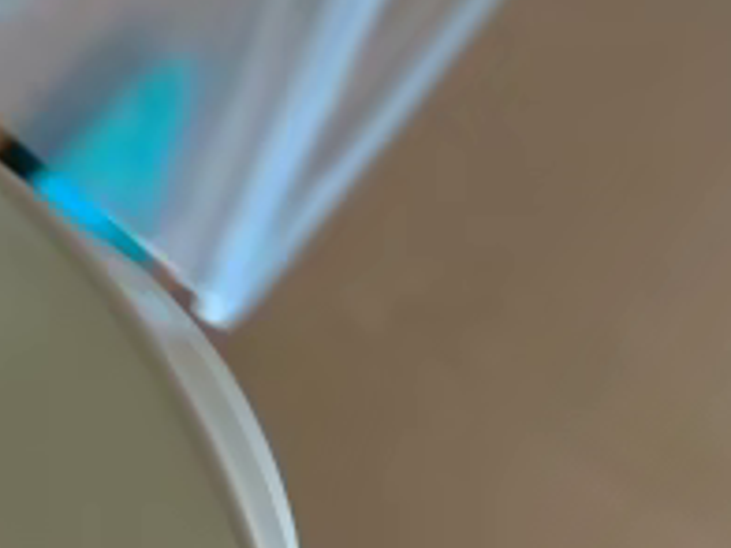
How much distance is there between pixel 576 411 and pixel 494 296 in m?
0.094

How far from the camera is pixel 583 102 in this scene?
0.619 m

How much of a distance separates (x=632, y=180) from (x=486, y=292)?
14.1cm

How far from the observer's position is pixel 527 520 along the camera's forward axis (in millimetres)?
868

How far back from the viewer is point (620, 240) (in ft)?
2.178

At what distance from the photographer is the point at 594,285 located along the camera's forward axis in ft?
2.276

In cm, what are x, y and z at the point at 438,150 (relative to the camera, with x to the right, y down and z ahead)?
(4.0, -6.8, 69.1)

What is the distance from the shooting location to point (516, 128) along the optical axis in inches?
25.68

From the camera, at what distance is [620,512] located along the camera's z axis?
81.0cm

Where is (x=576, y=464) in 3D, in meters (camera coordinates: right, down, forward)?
(0.137, 0.126, 0.801)

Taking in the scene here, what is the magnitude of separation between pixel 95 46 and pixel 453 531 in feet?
2.018

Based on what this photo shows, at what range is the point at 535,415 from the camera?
0.791 meters

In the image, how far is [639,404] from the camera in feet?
2.411

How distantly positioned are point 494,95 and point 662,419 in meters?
0.228

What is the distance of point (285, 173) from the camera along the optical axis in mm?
252

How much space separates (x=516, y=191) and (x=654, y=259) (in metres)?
0.083

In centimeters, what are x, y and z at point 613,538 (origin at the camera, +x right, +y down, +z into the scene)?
(16.8, 18.1, 83.0)
